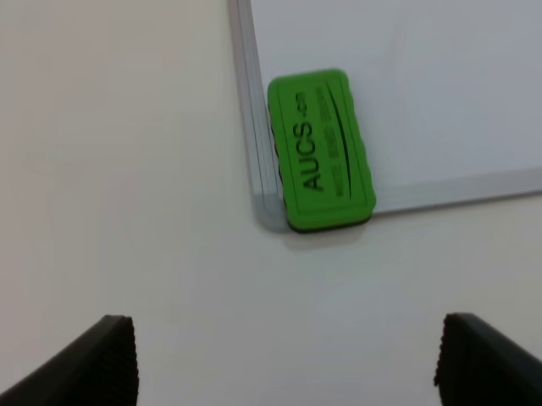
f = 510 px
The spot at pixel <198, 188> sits 14.7 in from the camera.
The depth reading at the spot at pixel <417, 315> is 13.4 in.
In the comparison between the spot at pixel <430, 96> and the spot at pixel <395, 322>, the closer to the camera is the spot at pixel <395, 322>.
